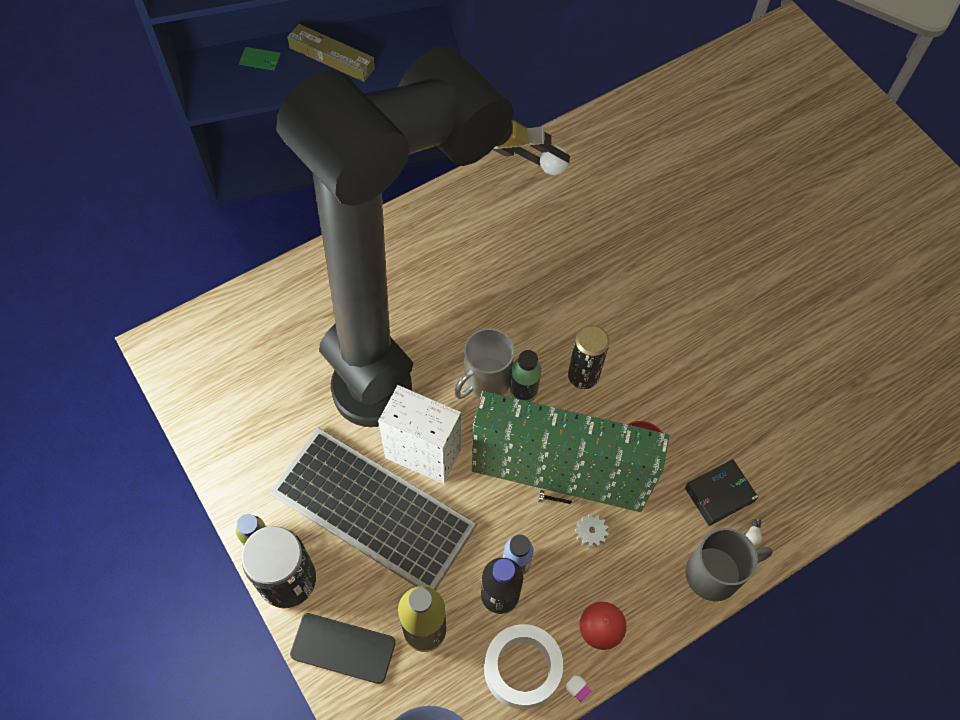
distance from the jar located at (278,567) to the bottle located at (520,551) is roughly 0.3 m
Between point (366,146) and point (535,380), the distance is 0.6 m.
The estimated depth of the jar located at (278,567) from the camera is 1.4 m.
